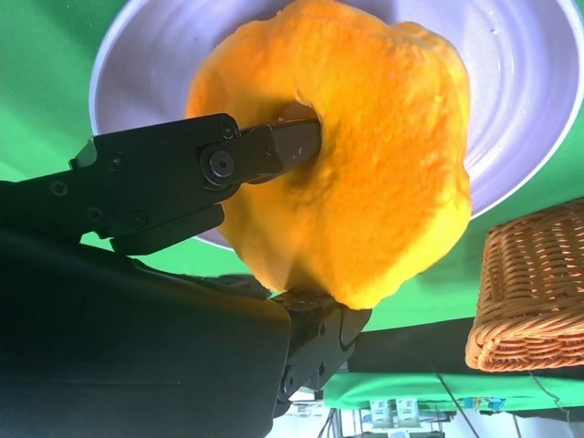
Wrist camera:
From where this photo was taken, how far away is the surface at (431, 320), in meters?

0.49 m.

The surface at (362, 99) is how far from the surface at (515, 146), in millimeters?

89 mm.

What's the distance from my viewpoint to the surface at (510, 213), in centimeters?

24 cm.

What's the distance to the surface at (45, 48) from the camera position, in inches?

5 in.

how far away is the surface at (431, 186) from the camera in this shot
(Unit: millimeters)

103 mm.

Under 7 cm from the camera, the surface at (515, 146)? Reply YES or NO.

NO.

